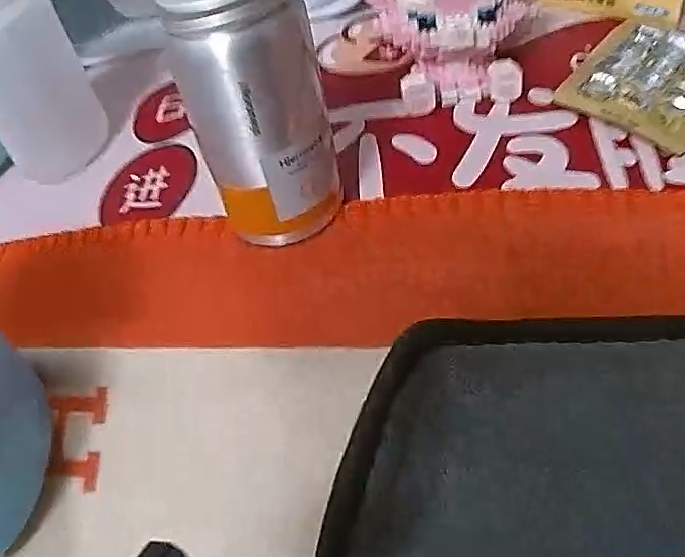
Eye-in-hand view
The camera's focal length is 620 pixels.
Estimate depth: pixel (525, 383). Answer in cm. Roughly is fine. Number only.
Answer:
19
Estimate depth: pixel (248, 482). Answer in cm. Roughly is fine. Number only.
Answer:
20
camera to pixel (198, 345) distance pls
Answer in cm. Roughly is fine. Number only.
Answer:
24
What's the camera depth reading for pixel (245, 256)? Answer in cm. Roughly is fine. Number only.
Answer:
26
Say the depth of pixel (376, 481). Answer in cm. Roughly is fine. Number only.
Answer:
18
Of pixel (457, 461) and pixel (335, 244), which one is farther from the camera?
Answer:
pixel (335, 244)
